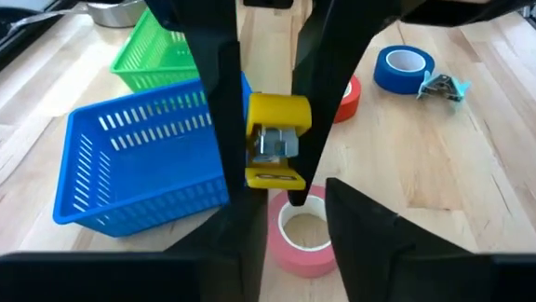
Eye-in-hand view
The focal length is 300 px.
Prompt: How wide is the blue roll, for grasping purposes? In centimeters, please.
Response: roughly 5.1 cm

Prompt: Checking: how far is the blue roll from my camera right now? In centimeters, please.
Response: roughly 34.9 cm

